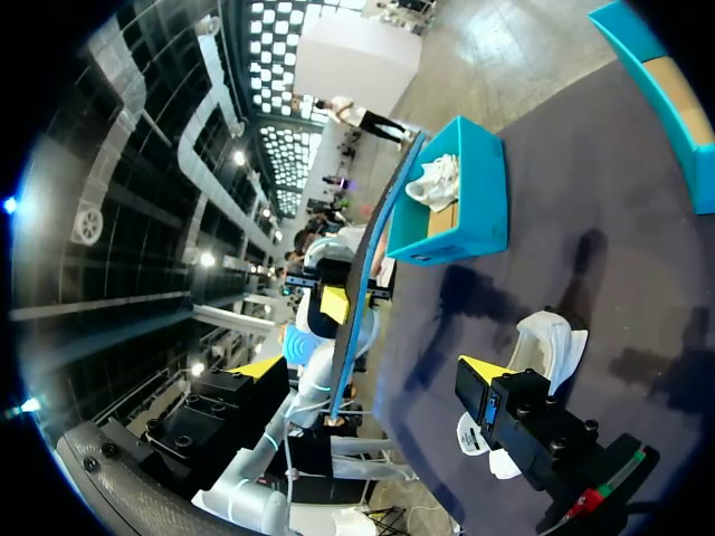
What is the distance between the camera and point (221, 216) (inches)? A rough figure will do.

about 232 inches

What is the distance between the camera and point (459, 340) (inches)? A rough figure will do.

about 21 inches

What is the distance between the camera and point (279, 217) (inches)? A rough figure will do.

about 292 inches

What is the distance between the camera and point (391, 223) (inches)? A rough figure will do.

about 29 inches

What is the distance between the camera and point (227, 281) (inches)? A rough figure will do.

about 258 inches

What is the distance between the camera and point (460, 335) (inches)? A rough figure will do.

about 21 inches

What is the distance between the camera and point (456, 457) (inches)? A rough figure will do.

about 16 inches

